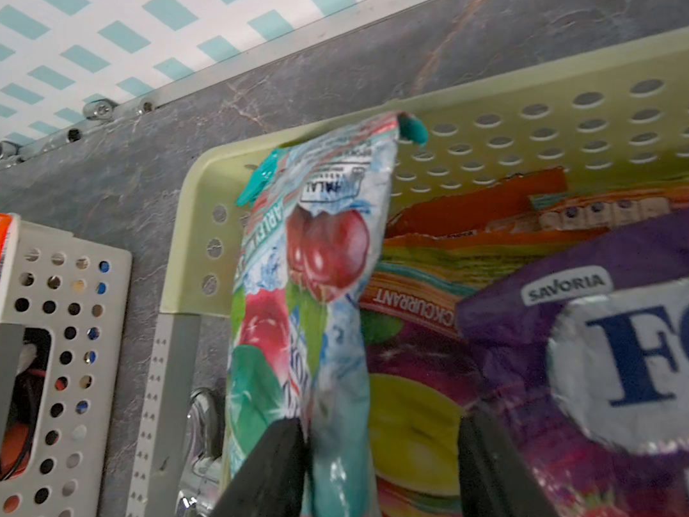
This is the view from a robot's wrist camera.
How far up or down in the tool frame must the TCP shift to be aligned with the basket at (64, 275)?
Down: 81 millimeters.
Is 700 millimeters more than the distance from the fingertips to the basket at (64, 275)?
Yes.
